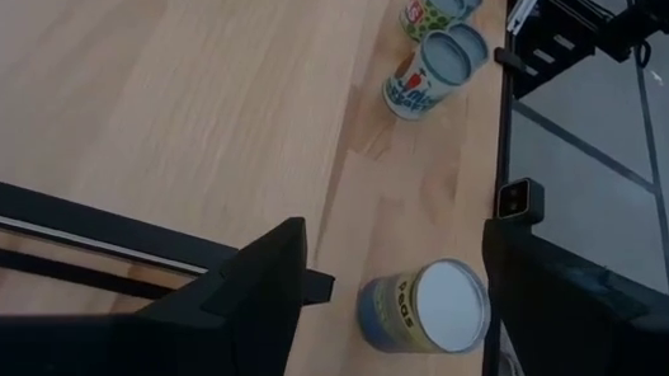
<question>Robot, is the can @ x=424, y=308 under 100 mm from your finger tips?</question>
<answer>No.</answer>
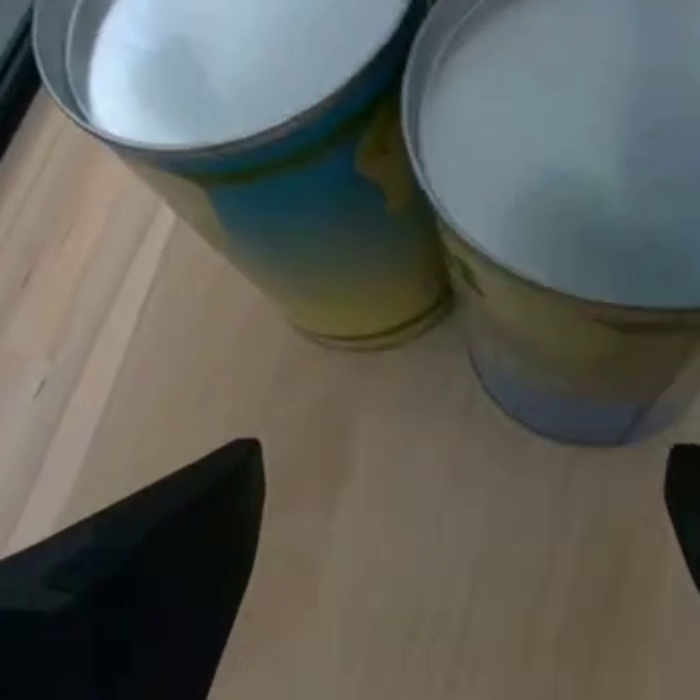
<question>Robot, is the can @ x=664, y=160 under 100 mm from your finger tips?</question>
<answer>Yes.</answer>
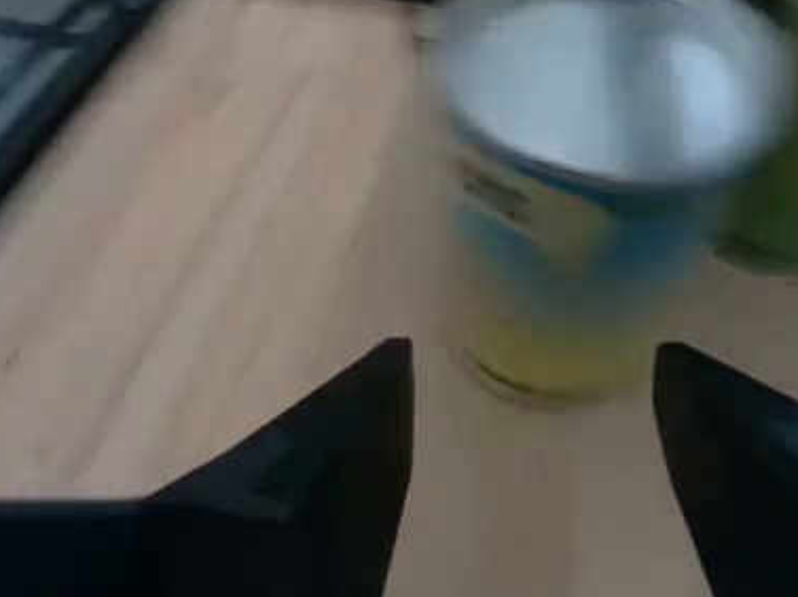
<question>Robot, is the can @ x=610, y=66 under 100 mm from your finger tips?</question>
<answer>Yes.</answer>
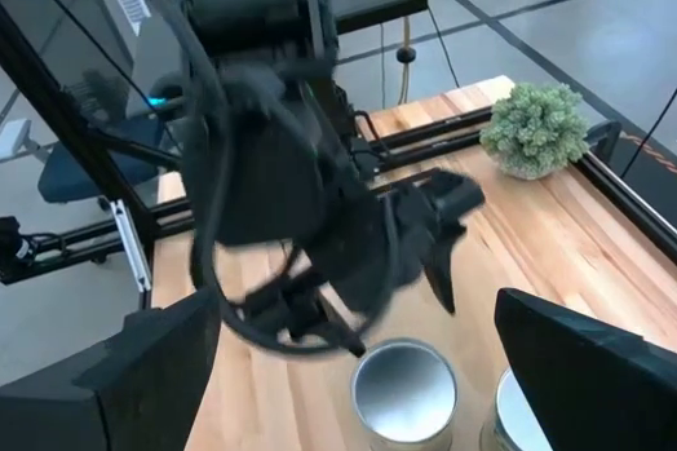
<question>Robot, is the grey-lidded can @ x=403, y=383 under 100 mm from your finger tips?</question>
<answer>No.</answer>
